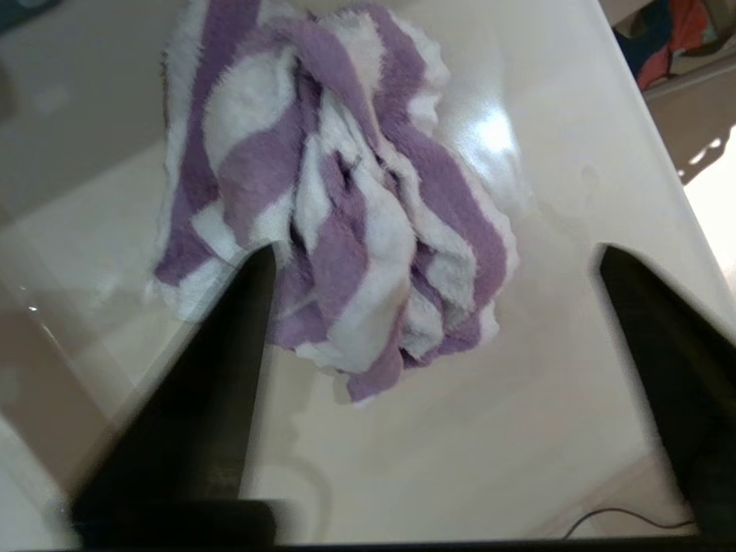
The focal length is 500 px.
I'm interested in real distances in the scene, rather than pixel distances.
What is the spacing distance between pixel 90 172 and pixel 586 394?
32.5cm

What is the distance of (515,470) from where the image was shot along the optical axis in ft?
1.03

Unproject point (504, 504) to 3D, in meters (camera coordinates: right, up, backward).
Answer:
(0.090, -0.150, -0.315)

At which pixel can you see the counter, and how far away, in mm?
[469,428], 309 mm

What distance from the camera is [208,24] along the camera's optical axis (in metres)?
0.26

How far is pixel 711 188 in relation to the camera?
3.509 feet

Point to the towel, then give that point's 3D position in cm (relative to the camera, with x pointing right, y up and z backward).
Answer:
[332, 208], at (-1.4, 2.8, -20.4)

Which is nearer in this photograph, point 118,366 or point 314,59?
point 314,59

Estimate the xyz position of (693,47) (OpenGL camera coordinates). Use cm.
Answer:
(72.6, 51.2, -103.4)

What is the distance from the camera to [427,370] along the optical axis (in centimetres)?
30.3

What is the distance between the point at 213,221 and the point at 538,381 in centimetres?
21.5

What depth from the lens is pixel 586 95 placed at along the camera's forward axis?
289 mm

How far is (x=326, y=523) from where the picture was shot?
1.016 ft

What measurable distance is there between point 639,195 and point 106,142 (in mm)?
316

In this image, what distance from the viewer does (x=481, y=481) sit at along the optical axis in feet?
1.03

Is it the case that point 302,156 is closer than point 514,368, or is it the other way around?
point 302,156

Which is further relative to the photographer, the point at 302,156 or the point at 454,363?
the point at 454,363

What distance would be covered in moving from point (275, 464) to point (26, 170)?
21.5 centimetres

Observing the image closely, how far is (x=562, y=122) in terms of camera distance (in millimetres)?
291
